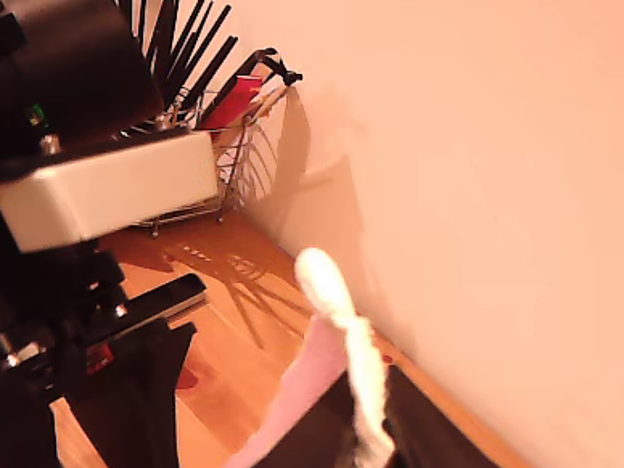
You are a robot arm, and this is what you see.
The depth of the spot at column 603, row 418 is 0.624 m.
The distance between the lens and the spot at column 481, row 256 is 0.677 m.
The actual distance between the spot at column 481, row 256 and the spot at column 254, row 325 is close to 0.238 m.
